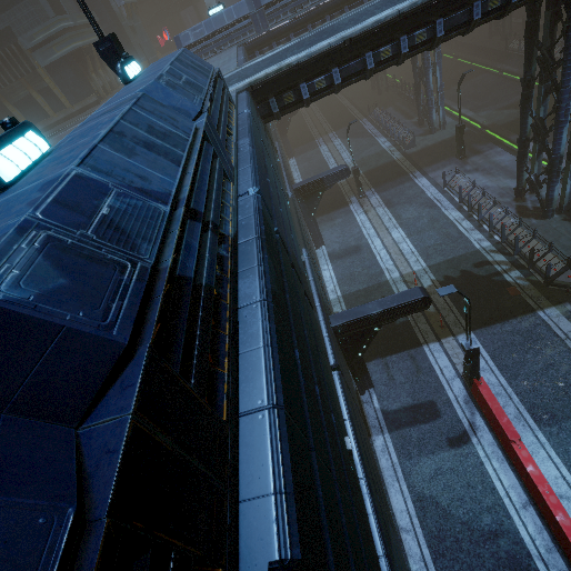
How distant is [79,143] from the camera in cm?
416

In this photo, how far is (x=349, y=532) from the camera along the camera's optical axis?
4.07 m

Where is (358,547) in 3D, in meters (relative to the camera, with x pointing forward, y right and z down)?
(4.27, 0.89, 3.22)

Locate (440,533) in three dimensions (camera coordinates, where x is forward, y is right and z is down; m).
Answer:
(11.54, 5.08, 8.18)

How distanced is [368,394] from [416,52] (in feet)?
46.8

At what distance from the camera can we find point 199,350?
9.83 feet

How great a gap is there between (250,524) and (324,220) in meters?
26.5

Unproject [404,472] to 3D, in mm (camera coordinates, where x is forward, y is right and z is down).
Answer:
(13211, 4454, 7041)

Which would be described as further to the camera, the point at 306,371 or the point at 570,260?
the point at 570,260

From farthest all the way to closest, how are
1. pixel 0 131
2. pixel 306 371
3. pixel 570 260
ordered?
pixel 0 131
pixel 570 260
pixel 306 371

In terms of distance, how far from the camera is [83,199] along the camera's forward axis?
3.01 m

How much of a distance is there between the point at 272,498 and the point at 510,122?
36.7 m

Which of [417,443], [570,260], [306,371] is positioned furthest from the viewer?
[570,260]

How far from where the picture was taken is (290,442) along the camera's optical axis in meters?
3.05

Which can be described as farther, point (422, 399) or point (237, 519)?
point (422, 399)

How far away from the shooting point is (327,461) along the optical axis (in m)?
4.25

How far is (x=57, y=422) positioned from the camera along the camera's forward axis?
1.90 m

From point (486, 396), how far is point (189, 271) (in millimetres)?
13652

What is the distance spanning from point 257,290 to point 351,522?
125 inches

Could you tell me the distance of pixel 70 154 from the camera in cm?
380

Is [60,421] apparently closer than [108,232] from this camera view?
Yes

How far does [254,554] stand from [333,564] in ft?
3.54

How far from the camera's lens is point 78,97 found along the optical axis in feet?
110
